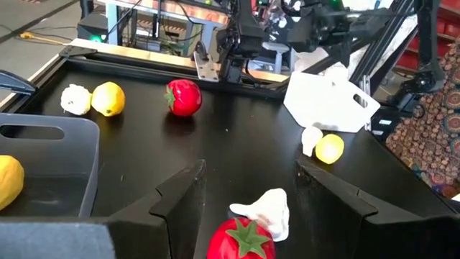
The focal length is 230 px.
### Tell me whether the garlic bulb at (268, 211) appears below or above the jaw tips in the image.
In the image, the garlic bulb at (268, 211) is below the jaw tips.

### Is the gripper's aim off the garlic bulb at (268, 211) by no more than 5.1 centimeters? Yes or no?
No

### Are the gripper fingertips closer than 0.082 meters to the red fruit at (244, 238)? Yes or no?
No

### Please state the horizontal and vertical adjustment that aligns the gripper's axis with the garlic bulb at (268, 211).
The gripper should go 3.1 centimeters right and 11.9 centimeters down.

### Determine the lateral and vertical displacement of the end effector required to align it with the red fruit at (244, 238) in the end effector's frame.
To line the gripper up with the red fruit at (244, 238) in its own frame, it should move 0.1 centimeters right and 10.4 centimeters down.

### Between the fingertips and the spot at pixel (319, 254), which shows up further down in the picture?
In the picture, the spot at pixel (319, 254) appears further down.

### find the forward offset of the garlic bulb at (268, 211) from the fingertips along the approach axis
Roughly 12.1 centimeters ahead of the tips.

